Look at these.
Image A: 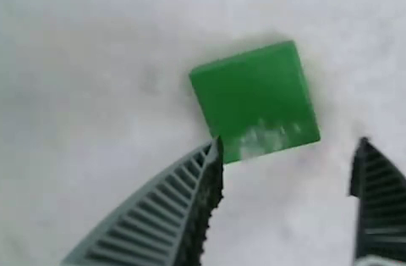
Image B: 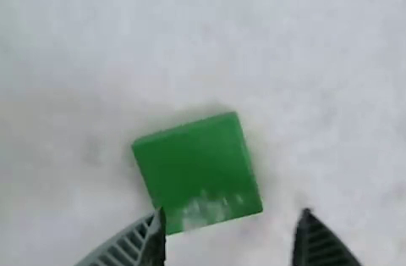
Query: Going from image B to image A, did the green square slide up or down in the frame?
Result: up
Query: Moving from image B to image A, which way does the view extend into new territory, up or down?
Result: down
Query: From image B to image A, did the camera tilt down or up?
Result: down
